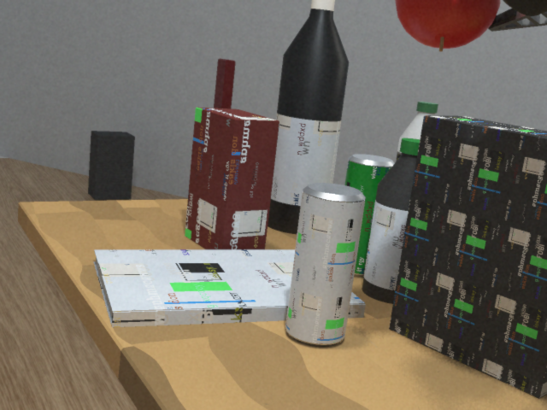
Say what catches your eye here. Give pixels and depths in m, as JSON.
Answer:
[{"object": "box", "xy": [231, 179], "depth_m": 0.758}, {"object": "book", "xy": [197, 286], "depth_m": 0.648}]

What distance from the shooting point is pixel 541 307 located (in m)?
0.526

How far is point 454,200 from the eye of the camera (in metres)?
0.574

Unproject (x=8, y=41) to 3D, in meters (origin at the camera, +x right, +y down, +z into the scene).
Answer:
(-1.796, -1.111, 4.619)

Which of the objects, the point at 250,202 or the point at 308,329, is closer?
the point at 308,329

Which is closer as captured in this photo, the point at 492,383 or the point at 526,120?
the point at 492,383

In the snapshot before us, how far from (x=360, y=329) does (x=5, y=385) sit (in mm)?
1546

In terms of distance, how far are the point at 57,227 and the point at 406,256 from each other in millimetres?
438

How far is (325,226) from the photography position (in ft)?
1.813

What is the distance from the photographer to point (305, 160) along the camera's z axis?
89.4cm

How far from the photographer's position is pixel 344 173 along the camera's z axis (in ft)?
12.421

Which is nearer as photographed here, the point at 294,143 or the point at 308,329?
the point at 308,329

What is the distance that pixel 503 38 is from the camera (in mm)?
3329

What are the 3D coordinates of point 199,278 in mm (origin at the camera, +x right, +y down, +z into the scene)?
(-73, 72, 671)

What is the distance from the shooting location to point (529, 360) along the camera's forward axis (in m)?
0.537

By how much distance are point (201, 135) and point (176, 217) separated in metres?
0.169

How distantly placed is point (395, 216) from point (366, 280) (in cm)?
8.1

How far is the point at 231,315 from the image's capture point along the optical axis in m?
0.608
